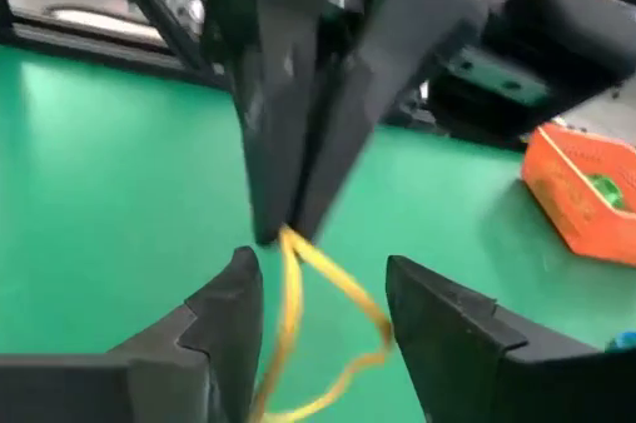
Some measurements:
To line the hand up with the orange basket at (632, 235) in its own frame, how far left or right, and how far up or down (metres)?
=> right: 0.266 metres and down: 0.087 metres
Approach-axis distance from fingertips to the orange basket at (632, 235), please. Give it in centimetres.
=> 20.0 centimetres
